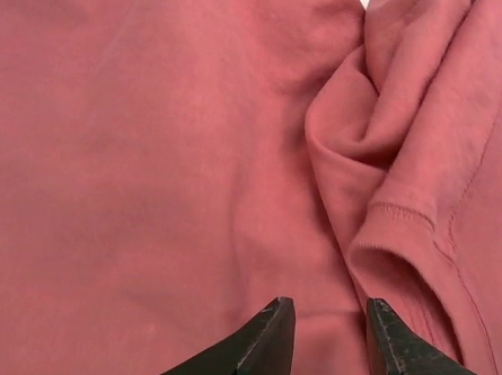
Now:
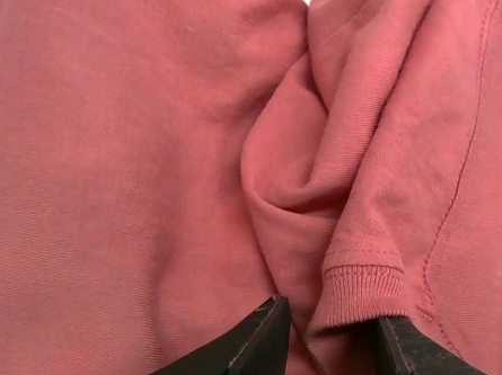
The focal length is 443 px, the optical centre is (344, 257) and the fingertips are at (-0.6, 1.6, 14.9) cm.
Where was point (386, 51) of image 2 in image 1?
[432, 40]
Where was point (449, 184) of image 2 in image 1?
[477, 155]
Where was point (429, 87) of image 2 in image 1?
[467, 72]
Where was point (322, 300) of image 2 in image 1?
[367, 228]
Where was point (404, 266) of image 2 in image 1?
[435, 216]
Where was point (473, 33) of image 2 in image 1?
out of view
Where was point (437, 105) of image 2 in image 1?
[473, 87]
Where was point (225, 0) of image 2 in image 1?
out of view
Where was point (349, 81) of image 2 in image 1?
[401, 61]
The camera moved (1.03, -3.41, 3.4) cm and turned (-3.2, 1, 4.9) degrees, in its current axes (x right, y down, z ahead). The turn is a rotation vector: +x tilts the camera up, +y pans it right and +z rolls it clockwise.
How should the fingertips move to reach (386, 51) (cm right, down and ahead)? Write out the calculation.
Same point in image 1: (432, 40)
Lens distortion: small
Without the rotation = (432, 40) rotated by (3.2, -1, -4.9) degrees = (406, 2)
Disparity in y = 2 − 51 = -49 px
Pixels from centre = 2 − 257 = -255 px
Depth = (focal length × move down − pixels from centre × move ahead) ÷ disparity = (443 × (-3.41) − (-255) × 3.4) ÷ (-49) = (-1510.63 − (-867)) ÷ (-49) = -643.63 ÷ (-49) = 13.1 cm
Right of the camera = (x − centre x) × depth ÷ focal length = (386 − 344) × 13.1 ÷ 443 = 1.2 cm
Down from the camera = (y − centre y) × depth ÷ focal length = (51 − 257) × 13.1 ÷ 443 = -6.1 cm
From the fingertips = (right, down, depth) − fingertips = (1.2, -6.1, 13.1) − (-0.6, 1.6, 14.9) = (1.8, -7.7, -1.8) cm
Would the fingertips close on that exact spot? no
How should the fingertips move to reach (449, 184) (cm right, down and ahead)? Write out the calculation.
Same point in image 1: (477, 155)
Lens distortion: small
Without the rotation = (477, 155) rotated by (3.2, -1, -4.9) degrees = (460, 118)
Disparity in y = 118 − 184 = -66 px
Pixels from centre = 118 − 257 = -139 px
Depth = (focal length × move down − pixels from centre × move ahead) ÷ disparity = (443 × (-3.41) − (-139) × 3.4) ÷ (-66) = (-1510.63 − (-472.6)) ÷ (-66) = -1038.03 ÷ (-66) = 15.7 cm
Right of the camera = (x − centre x) × depth ÷ focal length = (449 − 344) × 15.7 ÷ 443 = 3.7 cm
Down from the camera = (y − centre y) × depth ÷ focal length = (184 − 257) × 15.7 ÷ 443 = -2.6 cm
From the fingertips = (right, down, depth) − fingertips = (3.7, -2.6, 15.7) − (-0.6, 1.6, 14.9) = (4.3, -4.2, 0.8) cm
Would the fingertips close on that exact spot? no
